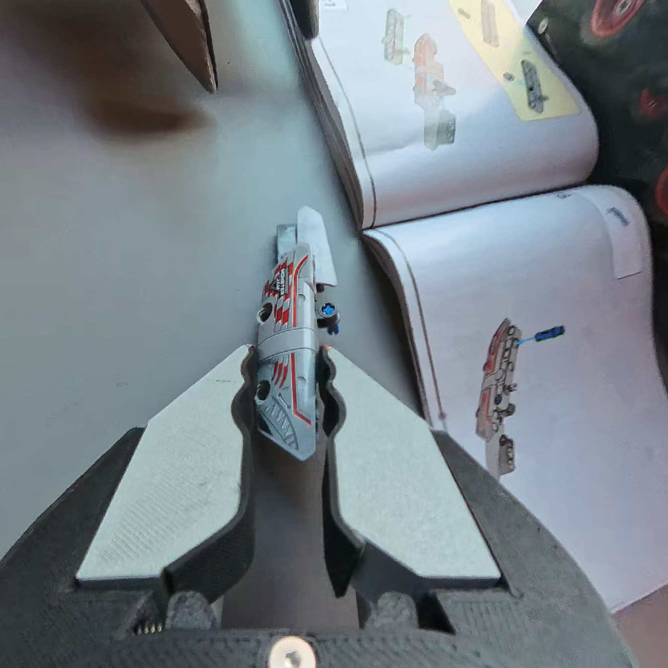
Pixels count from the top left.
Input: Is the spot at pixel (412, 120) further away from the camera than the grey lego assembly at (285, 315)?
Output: Yes.
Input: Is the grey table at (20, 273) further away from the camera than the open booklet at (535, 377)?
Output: No.
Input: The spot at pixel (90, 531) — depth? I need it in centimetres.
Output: 6 centimetres.
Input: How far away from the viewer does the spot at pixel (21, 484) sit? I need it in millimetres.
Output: 121 millimetres.
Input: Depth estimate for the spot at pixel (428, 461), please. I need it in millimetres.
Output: 86 millimetres.
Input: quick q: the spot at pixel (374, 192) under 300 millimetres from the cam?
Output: Yes.
